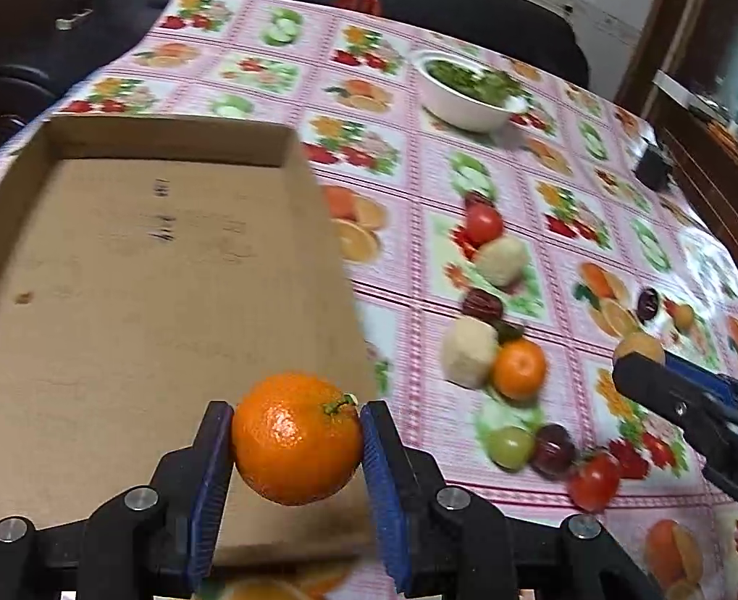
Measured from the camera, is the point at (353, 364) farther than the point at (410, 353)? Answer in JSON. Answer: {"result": false}
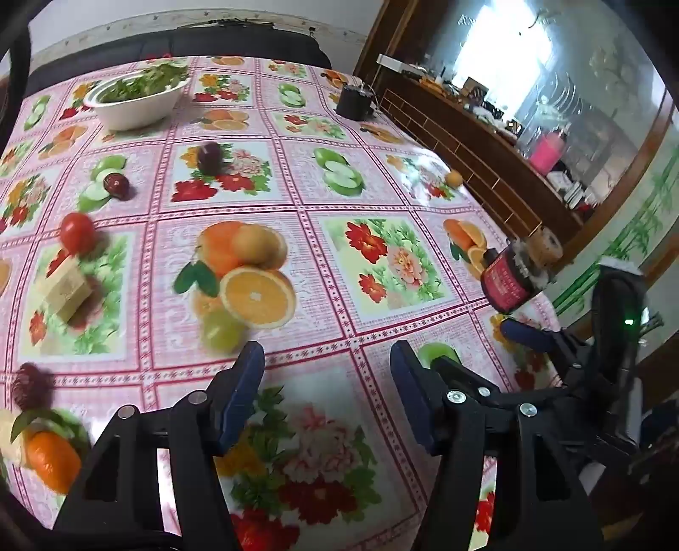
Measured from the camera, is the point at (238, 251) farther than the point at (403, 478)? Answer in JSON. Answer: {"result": true}
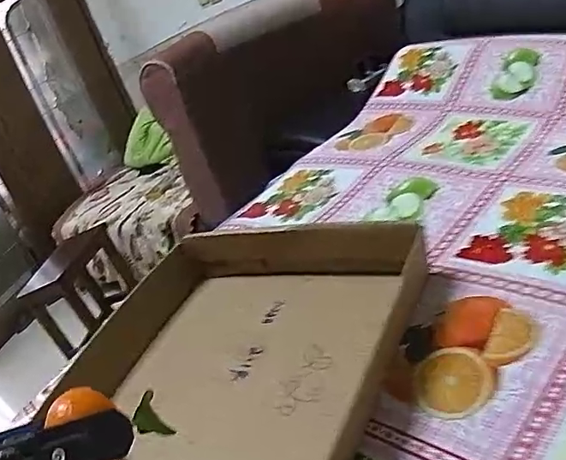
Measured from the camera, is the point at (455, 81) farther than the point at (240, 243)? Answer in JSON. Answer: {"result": true}
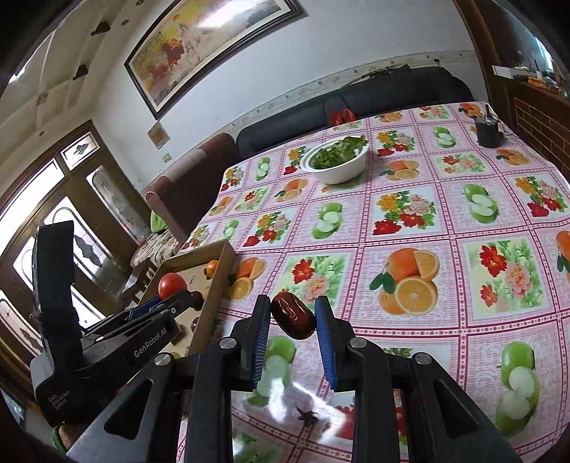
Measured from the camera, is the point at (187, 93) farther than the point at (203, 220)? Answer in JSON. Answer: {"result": true}
